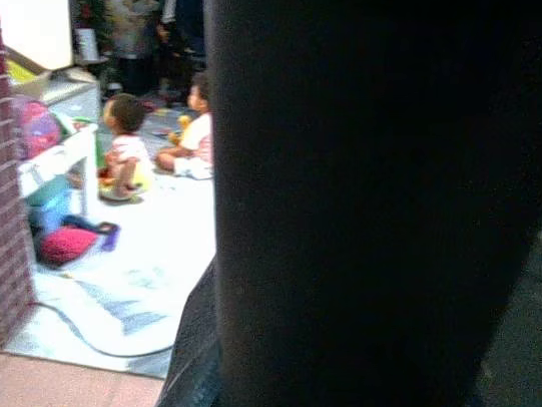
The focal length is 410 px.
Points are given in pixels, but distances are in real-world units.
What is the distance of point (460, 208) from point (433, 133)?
1.2 centimetres

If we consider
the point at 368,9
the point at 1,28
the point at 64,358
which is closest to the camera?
the point at 368,9

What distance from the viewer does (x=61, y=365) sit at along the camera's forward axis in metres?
1.022

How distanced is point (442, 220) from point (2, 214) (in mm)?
1098

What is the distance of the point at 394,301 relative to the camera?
0.063m

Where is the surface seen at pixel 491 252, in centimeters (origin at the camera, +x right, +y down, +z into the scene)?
(3.3, 0.7, 6.1)

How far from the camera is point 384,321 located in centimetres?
6.4

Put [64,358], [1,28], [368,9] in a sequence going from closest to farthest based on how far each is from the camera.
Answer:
[368,9] < [1,28] < [64,358]

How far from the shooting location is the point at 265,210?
0.060m

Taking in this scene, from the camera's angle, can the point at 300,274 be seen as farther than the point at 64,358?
No

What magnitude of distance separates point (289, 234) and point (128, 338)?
1.205m

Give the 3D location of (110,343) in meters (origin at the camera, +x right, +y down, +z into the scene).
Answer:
(-0.440, 0.383, 1.112)

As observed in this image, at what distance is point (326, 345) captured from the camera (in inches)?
2.61

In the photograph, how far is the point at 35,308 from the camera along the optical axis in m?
1.166

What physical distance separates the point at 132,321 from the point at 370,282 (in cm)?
124.9

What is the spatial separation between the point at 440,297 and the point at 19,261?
3.929 feet

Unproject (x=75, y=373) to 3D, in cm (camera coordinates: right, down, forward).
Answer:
(-48.6, 42.2, 100.9)

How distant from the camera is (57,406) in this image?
3.044 ft

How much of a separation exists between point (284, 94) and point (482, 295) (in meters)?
0.044

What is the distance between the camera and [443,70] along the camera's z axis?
5.3cm

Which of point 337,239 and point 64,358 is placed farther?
point 64,358

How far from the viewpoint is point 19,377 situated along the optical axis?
975 mm

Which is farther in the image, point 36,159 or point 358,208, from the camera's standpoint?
point 36,159
